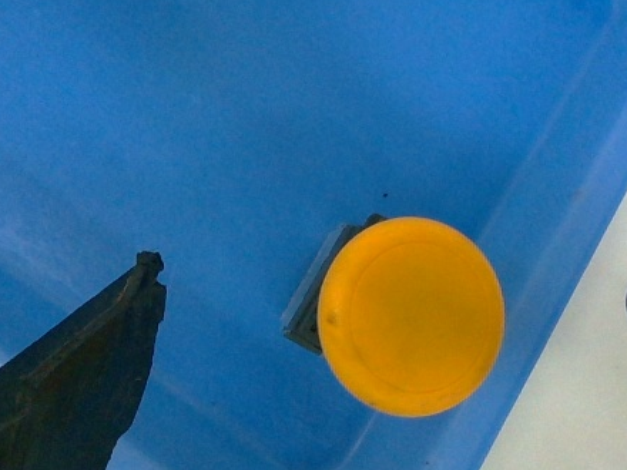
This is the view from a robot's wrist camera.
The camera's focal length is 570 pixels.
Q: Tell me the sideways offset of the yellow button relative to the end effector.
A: right 3 mm
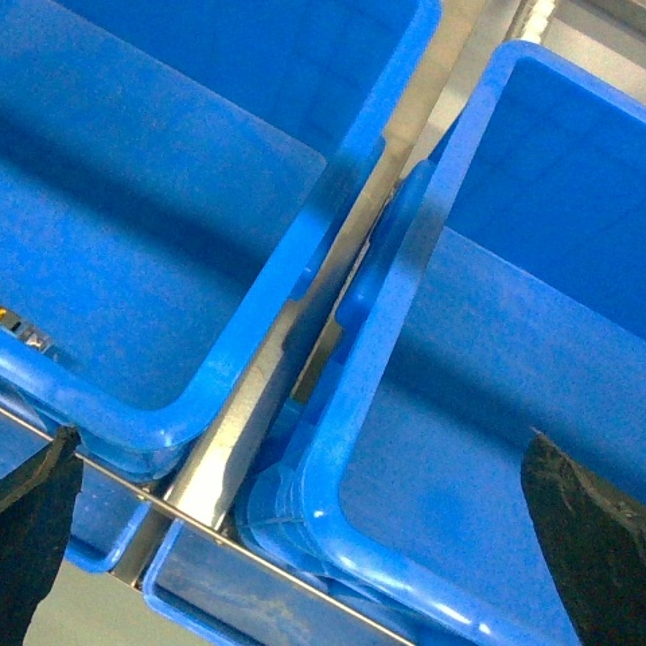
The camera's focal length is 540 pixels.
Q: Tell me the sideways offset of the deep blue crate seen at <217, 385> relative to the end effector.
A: left 23 mm
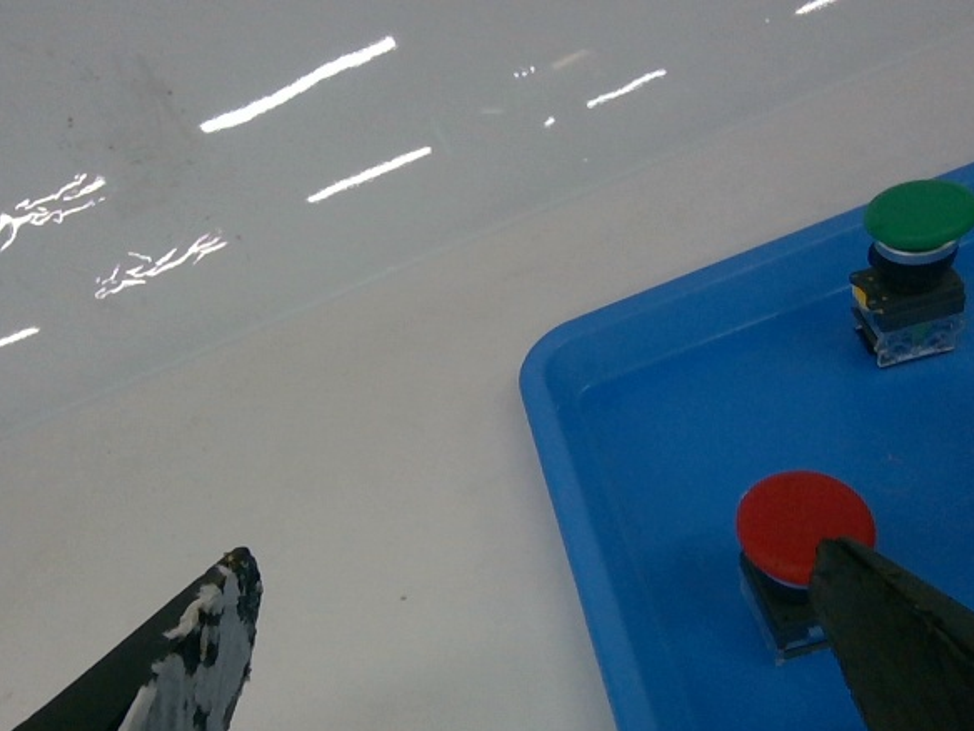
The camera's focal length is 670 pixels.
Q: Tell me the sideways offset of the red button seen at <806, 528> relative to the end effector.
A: right 87 mm
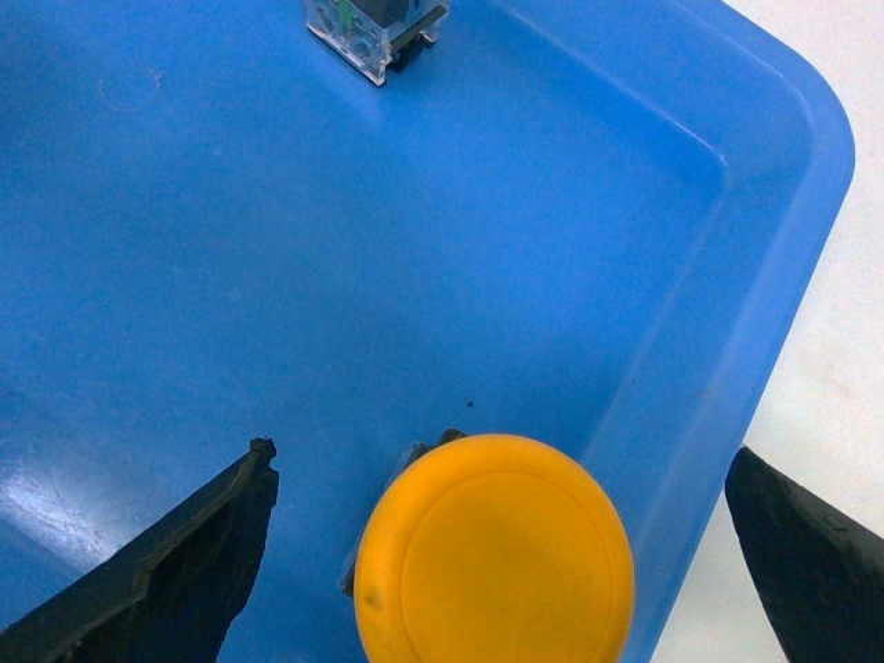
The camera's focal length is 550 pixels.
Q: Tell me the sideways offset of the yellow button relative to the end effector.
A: left 3 mm
